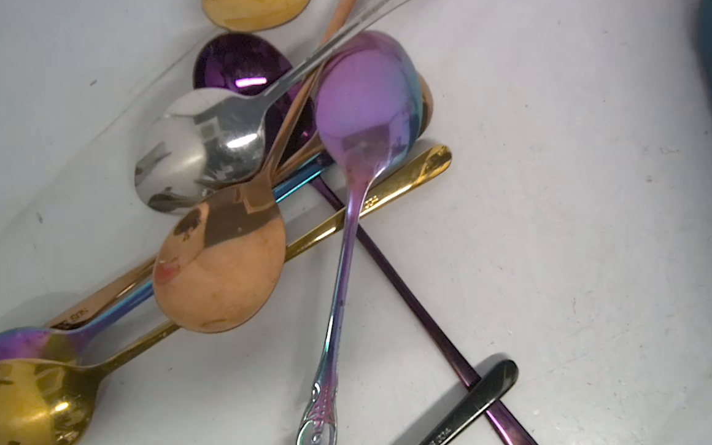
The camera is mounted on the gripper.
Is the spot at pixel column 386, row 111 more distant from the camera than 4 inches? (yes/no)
yes
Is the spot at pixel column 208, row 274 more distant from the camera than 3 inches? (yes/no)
yes
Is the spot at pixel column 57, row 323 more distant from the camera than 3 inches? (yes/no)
yes
